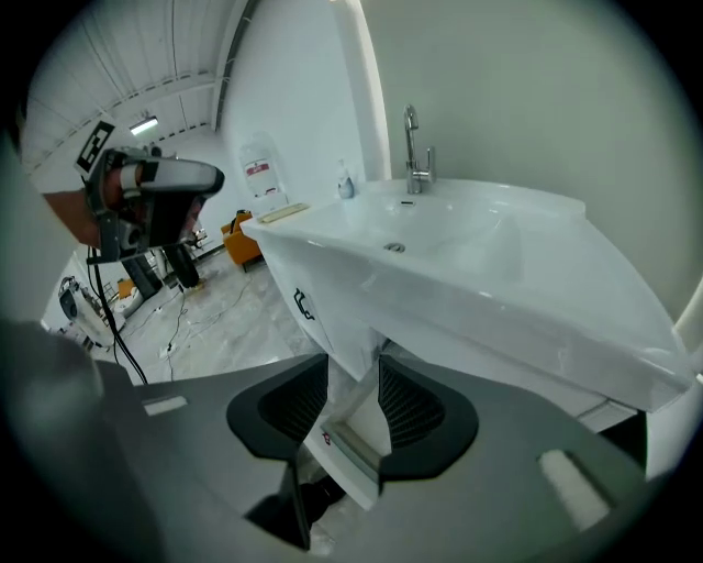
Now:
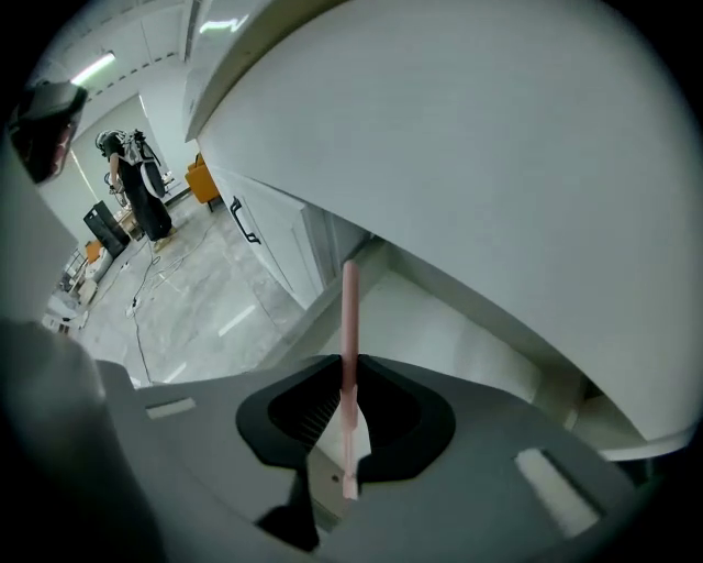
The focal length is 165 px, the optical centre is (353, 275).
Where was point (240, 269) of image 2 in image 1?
[276, 329]
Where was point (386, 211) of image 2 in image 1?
[402, 340]
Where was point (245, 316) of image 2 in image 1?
hidden
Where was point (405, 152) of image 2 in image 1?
[407, 332]
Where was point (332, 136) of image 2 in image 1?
[386, 320]
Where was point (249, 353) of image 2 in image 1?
hidden
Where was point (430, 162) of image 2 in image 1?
[412, 336]
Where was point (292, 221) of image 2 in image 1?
[359, 328]
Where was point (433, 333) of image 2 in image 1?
hidden
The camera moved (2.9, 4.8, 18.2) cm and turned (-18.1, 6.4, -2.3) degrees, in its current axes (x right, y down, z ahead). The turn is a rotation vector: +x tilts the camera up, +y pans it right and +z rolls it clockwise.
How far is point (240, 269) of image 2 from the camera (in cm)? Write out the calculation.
Same point in image 1: (276, 329)
Lens distortion: too large to triangulate
Depth by eye ≈ 94.9 cm
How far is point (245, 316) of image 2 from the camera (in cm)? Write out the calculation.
Same point in image 1: hidden, so can't triangulate
Depth by eye ≈ 74.8 cm
